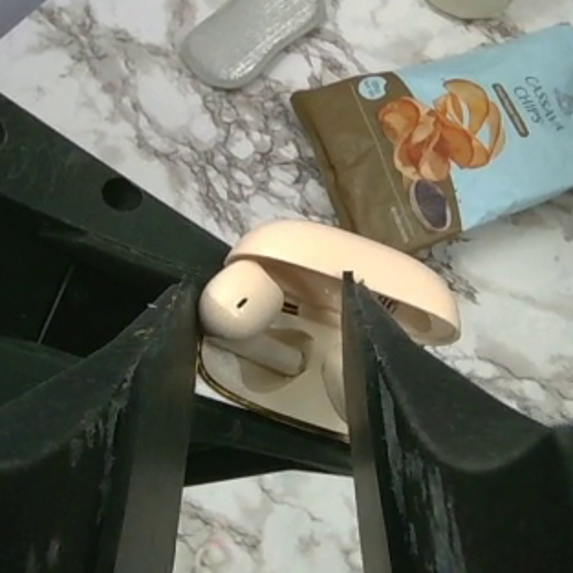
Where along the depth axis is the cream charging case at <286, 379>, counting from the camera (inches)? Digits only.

6.2

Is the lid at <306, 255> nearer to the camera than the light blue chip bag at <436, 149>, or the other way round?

lid

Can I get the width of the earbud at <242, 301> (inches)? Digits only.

0.7

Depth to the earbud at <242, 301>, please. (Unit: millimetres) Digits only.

144

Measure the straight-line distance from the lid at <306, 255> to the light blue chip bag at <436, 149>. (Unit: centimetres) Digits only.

49.7

